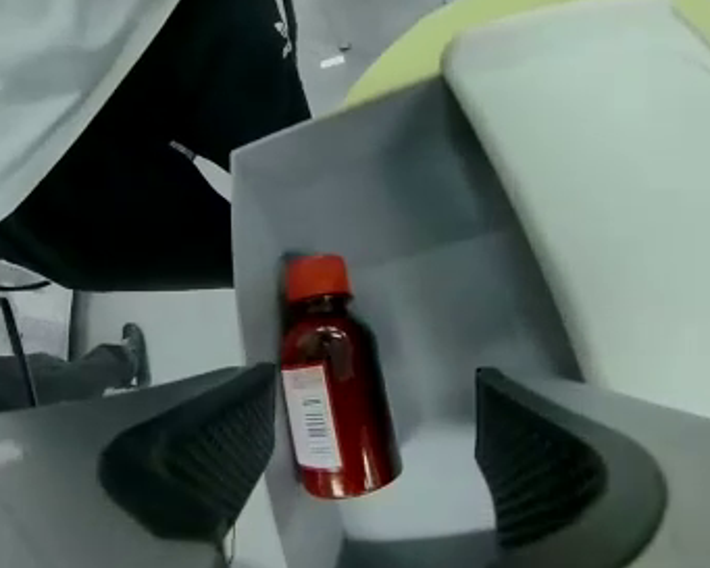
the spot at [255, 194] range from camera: 0.173 meters
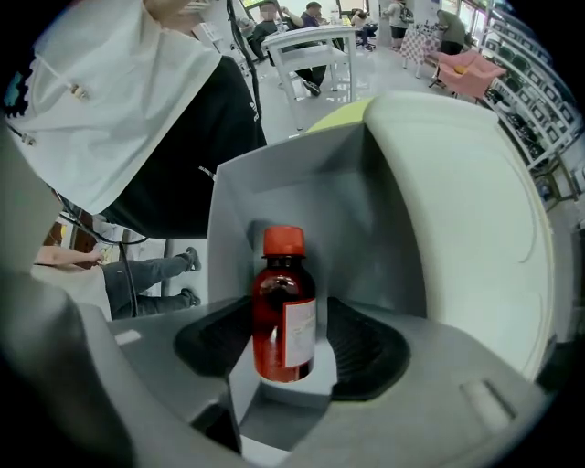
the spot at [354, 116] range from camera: 0.148 meters
